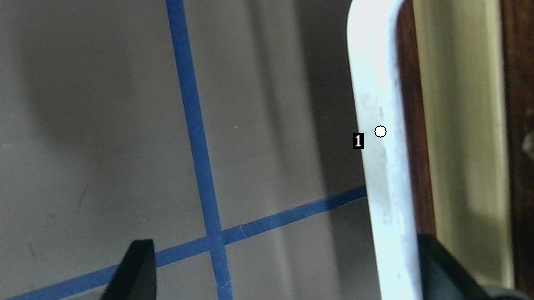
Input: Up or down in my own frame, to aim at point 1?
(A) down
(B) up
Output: B
